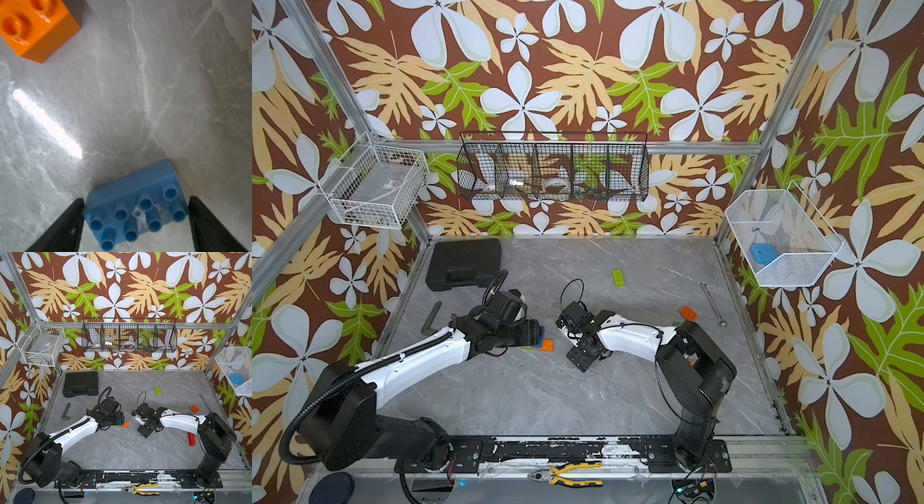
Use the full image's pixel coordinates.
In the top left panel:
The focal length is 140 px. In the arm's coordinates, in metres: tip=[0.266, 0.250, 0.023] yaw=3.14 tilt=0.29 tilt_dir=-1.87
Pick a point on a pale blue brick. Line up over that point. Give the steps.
Pale blue brick: at (136, 209)
Spot straight below the gripper: (134, 206)
Offset right in the image ≈ 0.000 m
Offset up in the image ≈ 0.003 m
Image right, in the arm's axes = (cos(yaw), sin(yaw)) = (cos(3.14), sin(3.14)) = (-1.000, 0.002)
Image up, in the arm's axes = (-sin(yaw), cos(yaw)) = (-0.002, -1.000)
Move = offset right × image right + offset up × image up = 0.000 × (-1.000, 0.002) + 0.003 × (-0.002, -1.000) = (0.000, -0.003) m
Target = tip + move = (0.266, 0.250) + (0.000, -0.003) = (0.266, 0.247) m
Length of the move = √(0.000² + (-0.003)²) = 0.003 m
Already lined up (within 0.02 m)? 0.003 < 0.02, so yes
